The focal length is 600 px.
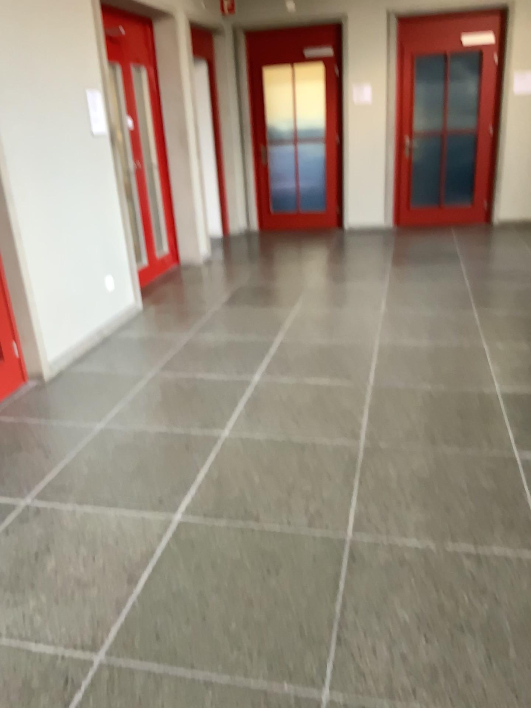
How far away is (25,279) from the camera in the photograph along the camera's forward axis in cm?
357

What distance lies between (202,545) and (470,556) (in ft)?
3.22

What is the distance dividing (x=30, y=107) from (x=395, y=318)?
2840 millimetres

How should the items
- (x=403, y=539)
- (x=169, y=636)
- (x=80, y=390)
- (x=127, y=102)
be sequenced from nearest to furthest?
(x=169, y=636), (x=403, y=539), (x=80, y=390), (x=127, y=102)

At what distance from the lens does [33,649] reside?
1.85 metres

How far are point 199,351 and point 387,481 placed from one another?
1935 millimetres

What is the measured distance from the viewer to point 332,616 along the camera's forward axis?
1.91 m

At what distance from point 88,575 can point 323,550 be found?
2.81 ft

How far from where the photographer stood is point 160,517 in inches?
95.6

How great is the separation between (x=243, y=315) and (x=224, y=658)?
10.6 feet

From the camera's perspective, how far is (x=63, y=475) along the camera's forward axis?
108 inches

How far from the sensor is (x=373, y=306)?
4.80m

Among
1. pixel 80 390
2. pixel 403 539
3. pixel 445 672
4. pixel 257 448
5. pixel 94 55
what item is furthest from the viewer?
pixel 94 55

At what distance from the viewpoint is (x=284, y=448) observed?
289cm

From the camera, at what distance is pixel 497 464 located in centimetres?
267

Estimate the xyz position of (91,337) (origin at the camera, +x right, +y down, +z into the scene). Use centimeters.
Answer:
(-129, -11, 438)

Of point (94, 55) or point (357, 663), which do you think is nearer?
point (357, 663)

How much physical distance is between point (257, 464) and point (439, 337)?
76.7 inches

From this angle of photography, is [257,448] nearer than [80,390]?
Yes

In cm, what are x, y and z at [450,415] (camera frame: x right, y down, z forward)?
(96, 33, 311)

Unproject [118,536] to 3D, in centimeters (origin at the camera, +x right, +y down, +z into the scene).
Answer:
(-58, 72, 233)

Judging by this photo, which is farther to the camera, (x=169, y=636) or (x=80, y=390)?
(x=80, y=390)

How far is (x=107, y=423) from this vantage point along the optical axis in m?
3.23
